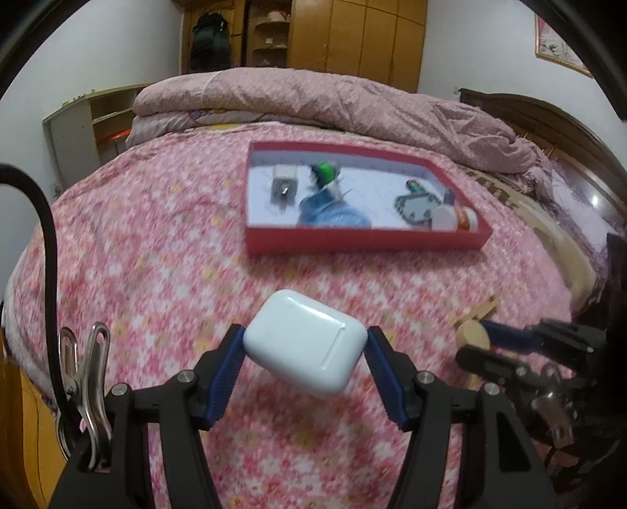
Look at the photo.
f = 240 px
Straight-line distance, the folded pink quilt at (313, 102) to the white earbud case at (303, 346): 74.6 cm.
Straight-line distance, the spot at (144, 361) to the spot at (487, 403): 18.8 cm.
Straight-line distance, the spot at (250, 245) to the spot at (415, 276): 14.7 cm.
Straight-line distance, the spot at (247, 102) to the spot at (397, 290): 71.1 cm.
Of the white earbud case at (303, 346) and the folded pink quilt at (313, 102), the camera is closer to the white earbud case.
